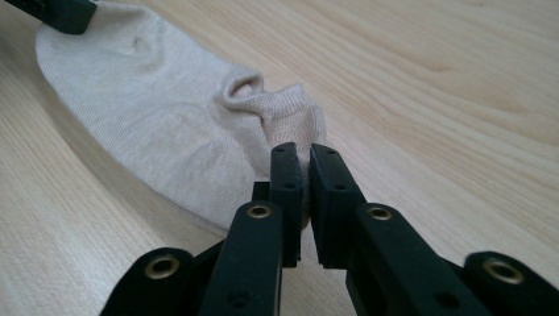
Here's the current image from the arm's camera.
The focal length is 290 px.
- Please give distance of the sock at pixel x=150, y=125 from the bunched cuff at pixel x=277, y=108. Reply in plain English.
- My estimate is 61 millimetres.
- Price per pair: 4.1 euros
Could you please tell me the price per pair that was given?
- The price given is 4.1 euros per pair.
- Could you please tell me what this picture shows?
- It shows a pale sock lying on a wood-grain surface, with the dark jaws of a gripper at its cuff.
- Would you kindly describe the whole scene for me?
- A light-coloured knitted sock lies on a pale wood-grain surface, with its cuff folded and bunched. Dark gripper jaws with brass-coloured fasteners reach in from the bottom and meet at the cuff. Another dark object touches the far end of the sock at the upper left.
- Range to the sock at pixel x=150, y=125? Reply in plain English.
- Estimated at 137 millimetres.
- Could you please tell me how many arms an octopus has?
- An octopus has eight arms.
